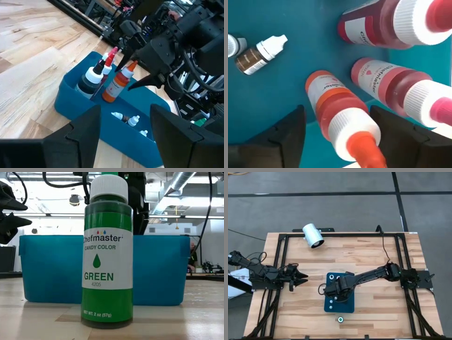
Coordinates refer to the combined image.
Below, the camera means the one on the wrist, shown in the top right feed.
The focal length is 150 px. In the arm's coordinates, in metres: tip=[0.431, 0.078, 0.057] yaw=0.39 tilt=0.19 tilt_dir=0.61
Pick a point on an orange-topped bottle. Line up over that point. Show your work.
Orange-topped bottle: at (337, 109)
Going straight down, the gripper lands at: (339, 110)
Offset right in the image ~ -0.006 m
Offset up in the image ~ 0.010 m
Image right, in the arm's axes = (cos(yaw), sin(yaw)) = (cos(0.39), sin(0.39)) = (0.925, 0.380)
Image up, in the arm's axes = (-sin(yaw), cos(yaw)) = (-0.380, 0.925)
Move = offset right * image right + offset up * image up = -0.006 * (0.925, 0.380) + 0.010 * (-0.380, 0.925) = (-0.009, 0.007) m
New position = tip + move = (0.431, 0.078) + (-0.009, 0.007) = (0.422, 0.085) m
Length of the move = sqrt((-0.009)**2 + 0.007**2) = 0.011 m
Lined up to begin with (within 0.02 m)? 0.011 < 0.02, so yes
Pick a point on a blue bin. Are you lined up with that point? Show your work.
Blue bin: at (244, 112)
Going straight down, the gripper lands at: (339, 110)
Offset right in the image ~ -0.086 m
Offset up in the image ~ -0.027 m
Image right, in the arm's axes = (cos(yaw), sin(yaw)) = (cos(0.39), sin(0.39)) = (0.925, 0.380)
Image up, in the arm's axes = (-sin(yaw), cos(yaw)) = (-0.380, 0.925)
Move = offset right * image right + offset up * image up = -0.086 * (0.925, 0.380) + (-0.027) * (-0.380, 0.925) = (-0.069, -0.058) m
New position = tip + move = (0.431, 0.078) + (-0.069, -0.058) = (0.362, 0.020) m
Length of the move = sqrt((-0.069)**2 + (-0.058)**2) = 0.090 m
Lined up (within 0.02 m)? 0.090 >= 0.02, so no
